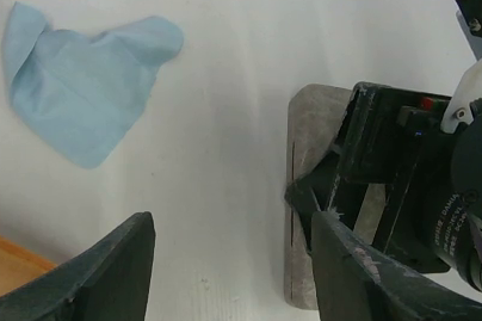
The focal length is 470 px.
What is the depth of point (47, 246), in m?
0.296
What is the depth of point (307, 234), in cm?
30.1
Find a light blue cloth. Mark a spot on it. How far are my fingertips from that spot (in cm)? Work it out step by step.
Where the fingertips would meet: pixel (230, 222), depth ≈ 14.9 cm
Light blue cloth: pixel (80, 88), depth ≈ 31.5 cm
Ahead = object depth − fingertip depth = 31.5 − 14.9 = 16.6 cm
Right of the fingertips ≈ -10.4 cm
Down from the fingertips ≈ -6.9 cm
Total distance = √(ahead² + right² + down²) = √(16.6² + (-10.4)² + (-6.9)²) = 20.8 cm
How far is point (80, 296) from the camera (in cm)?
8.3
